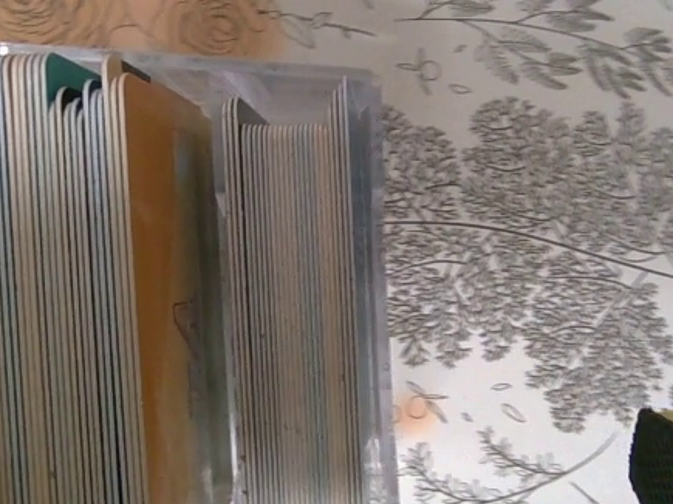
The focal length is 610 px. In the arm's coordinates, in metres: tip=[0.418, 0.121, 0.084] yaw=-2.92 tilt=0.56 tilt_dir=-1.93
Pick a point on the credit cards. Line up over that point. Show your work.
Credit cards: pixel (50, 340)
Going straight down, the gripper lands at: (338, 446)
Error right in the picture ~ -0.040 m
Error up in the picture ~ 0.020 m
Picture right, in the arm's axes = (cos(yaw), sin(yaw)) = (cos(-2.92), sin(-2.92)) = (-0.976, -0.220)
Picture up, in the arm's axes = (-sin(yaw), cos(yaw)) = (0.220, -0.976)
Move = error right * picture right + error up * picture up = -0.040 * (-0.976, -0.220) + 0.020 * (0.220, -0.976) = (0.043, -0.011) m
Goal = tip + move = (0.418, 0.121) + (0.043, -0.011) = (0.461, 0.110) m
Length of the move = sqrt(0.043**2 + (-0.011)**2) = 0.044 m
Already lined up (within 0.02 m)? 0.044 >= 0.02, so no
